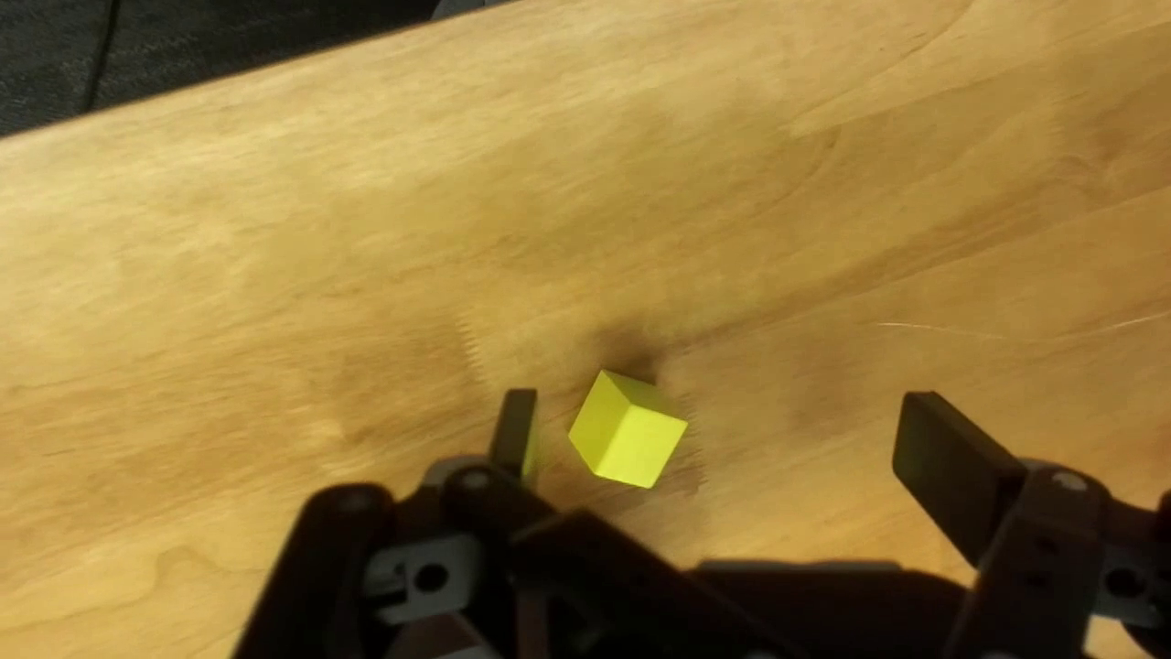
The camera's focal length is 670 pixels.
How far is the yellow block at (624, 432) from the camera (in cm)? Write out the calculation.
Physical size ~ 4.3 cm
Edges: (601, 475), (651, 385)
Size in the image = sqrt((651 - 601)**2 + (475 - 385)**2) = 103 px
Depth = focal length * physical size / size in the image = 670 * 4.3 / 103 = 28.0 cm
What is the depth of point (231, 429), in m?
0.252
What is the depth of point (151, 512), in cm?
25.7
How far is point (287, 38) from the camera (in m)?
0.933
